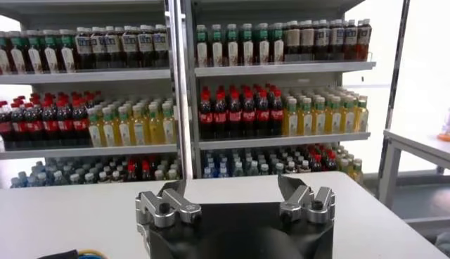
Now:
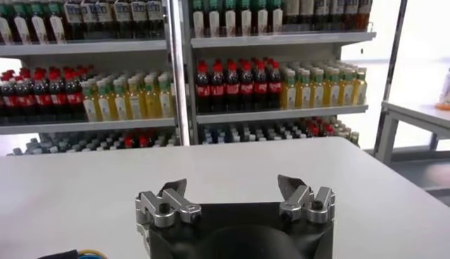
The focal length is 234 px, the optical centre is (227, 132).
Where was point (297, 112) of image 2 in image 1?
[299, 139]
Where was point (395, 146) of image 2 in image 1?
[400, 171]
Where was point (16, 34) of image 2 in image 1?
[29, 64]
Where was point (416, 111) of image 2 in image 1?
[418, 142]
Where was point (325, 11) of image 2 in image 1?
[325, 42]
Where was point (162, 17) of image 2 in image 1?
[167, 48]
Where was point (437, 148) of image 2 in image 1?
[444, 173]
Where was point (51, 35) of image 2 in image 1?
[62, 65]
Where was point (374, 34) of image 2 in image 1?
[374, 63]
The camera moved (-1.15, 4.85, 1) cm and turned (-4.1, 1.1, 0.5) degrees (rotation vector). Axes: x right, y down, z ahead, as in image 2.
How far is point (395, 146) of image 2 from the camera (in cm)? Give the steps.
Same point in image 1: (400, 171)
Lens distortion: small
Without the rotation = (400, 171) rotated by (4.1, -1.1, -0.5) degrees = (392, 152)
Shift in y = 152 - 146 = 6 px, too small to triangulate
Estimated depth ~ 208.1 cm
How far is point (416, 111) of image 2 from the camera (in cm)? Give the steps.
Same point in image 1: (418, 142)
Lens distortion: small
Without the rotation = (418, 142) rotated by (4.1, -1.1, -0.5) degrees = (411, 124)
Shift in y = 124 - 111 = 13 px
Pixels from centre = 124 - 132 = -8 px
Depth = (focal length * move down - pixels from centre * move ahead) / shift = (234 * 4.85 - (-8) * 1) / 13 = (1134.9 - (-8)) / 13 = 1142.9 / 13 = 87.9 cm
